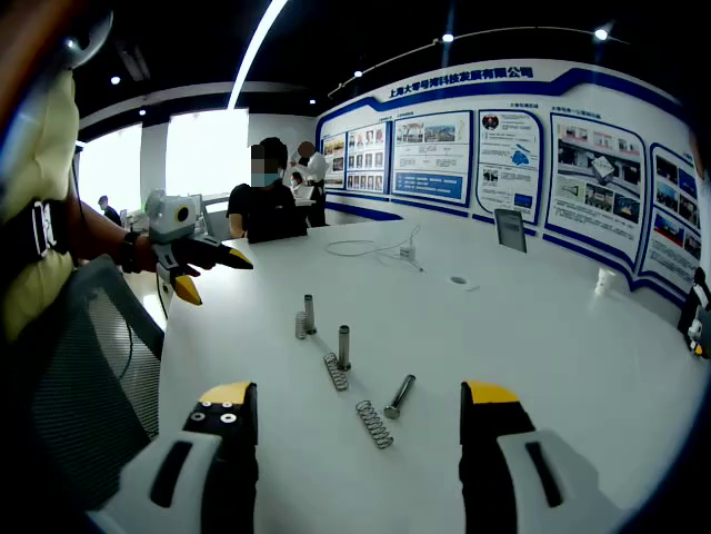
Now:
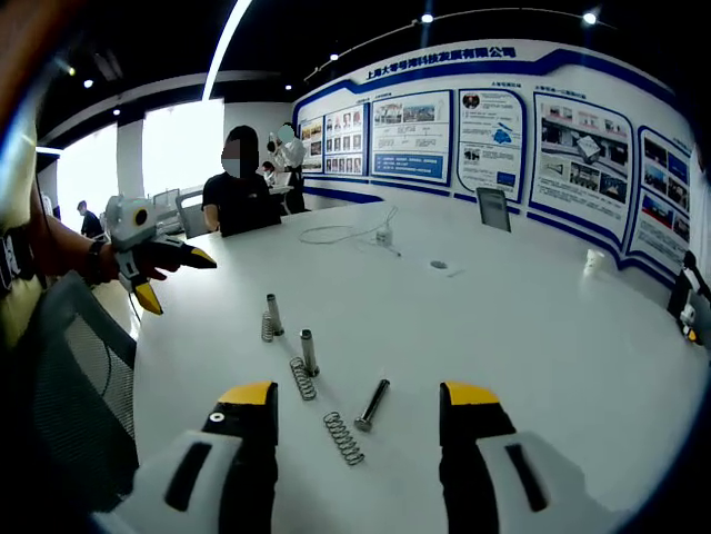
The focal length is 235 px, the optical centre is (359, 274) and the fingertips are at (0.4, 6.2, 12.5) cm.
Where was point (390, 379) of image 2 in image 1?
[415, 375]
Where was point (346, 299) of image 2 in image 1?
[373, 306]
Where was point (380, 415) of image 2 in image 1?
[406, 407]
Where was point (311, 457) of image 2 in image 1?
[343, 441]
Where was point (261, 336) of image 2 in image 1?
[295, 334]
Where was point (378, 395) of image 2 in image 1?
[405, 388]
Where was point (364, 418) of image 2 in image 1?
[394, 407]
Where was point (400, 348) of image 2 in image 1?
[424, 350]
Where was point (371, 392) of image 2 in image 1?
[399, 385]
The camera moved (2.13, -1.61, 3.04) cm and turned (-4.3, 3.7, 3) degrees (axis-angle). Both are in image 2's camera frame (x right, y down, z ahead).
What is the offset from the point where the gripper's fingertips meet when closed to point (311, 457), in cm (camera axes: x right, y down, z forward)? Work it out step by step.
In image 1: (343, 441)
Lens distortion: too large to triangulate
Depth by eye ≈ 14.8 cm
Right of the camera ≈ -4.0 cm
Down from the camera ≈ 15.2 cm
From the fingertips = (right, down, depth) - fingertips = (-4.0, 15.2, 14.8) - (0.4, 6.2, 12.5) = (-4.4, 9.0, 2.3) cm
Would the fingertips close on that exact spot? no
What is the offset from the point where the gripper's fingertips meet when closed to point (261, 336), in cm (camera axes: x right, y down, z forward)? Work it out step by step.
In image 1: (295, 334)
Lens distortion: too large to triangulate
Depth by eye ≈ 28.0 cm
Right of the camera ≈ -12.8 cm
Down from the camera ≈ 8.0 cm
From the fingertips = (right, down, depth) - fingertips = (-12.8, 8.0, 28.0) - (0.4, 6.2, 12.5) = (-13.2, 1.8, 15.5) cm
Would the fingertips close on that exact spot? no
